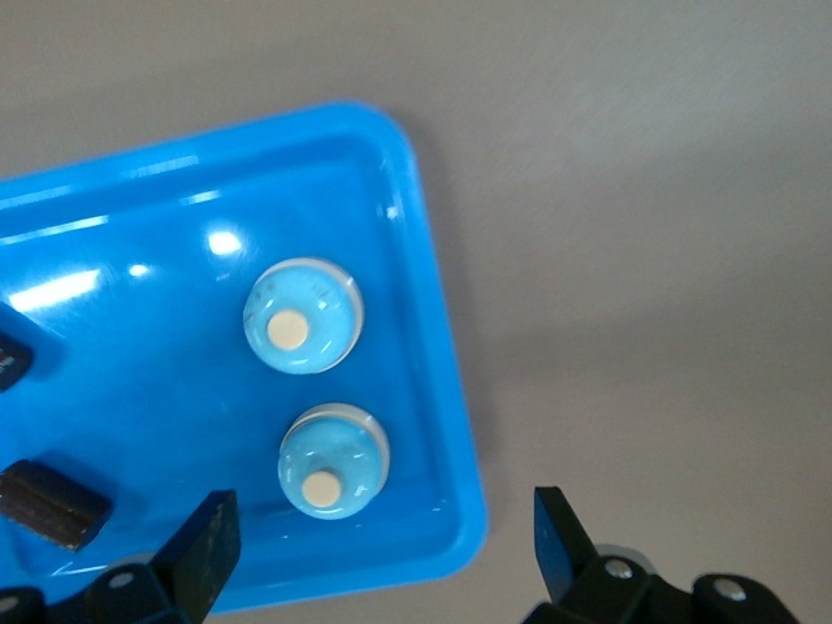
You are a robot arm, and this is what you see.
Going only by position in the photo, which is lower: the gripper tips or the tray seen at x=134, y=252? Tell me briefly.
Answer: The gripper tips are lower in the photo.
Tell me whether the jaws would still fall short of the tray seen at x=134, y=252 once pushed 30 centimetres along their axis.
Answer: no
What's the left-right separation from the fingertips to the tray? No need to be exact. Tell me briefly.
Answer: Best guess: 15 centimetres left.
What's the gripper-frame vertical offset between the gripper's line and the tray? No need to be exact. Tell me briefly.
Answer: Should be 8 centimetres up.
